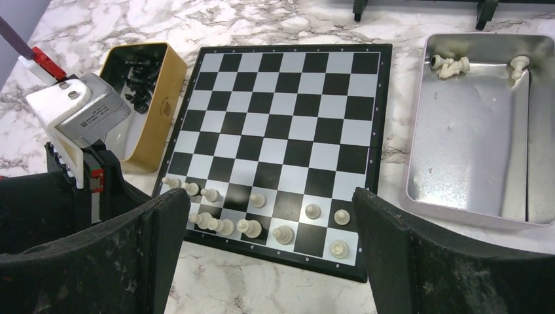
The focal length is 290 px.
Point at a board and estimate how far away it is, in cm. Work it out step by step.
Position in the image: (287, 111)
Endpoints: (169, 139), (379, 163)
Size in pixels = √((379 − 169)² + (163 − 139)²) = 211 px
Real size ≈ 27.8 cm
Depth = focal length × real size ÷ size in pixels = 290 × 27.8 ÷ 211 = 38.2 cm
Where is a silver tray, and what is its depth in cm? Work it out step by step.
Position in the image: (472, 144)
Endpoints: (476, 225), (485, 33)
Size in pixels = √((485 − 476)² + (225 − 33)²) = 192 px
Real size ≈ 20.1 cm
Depth = focal length × real size ÷ size in pixels = 290 × 20.1 ÷ 192 = 30.4 cm
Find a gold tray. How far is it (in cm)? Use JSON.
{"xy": [165, 104], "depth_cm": 41.2}
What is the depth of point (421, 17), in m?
0.372
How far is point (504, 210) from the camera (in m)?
0.275
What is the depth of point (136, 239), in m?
0.097
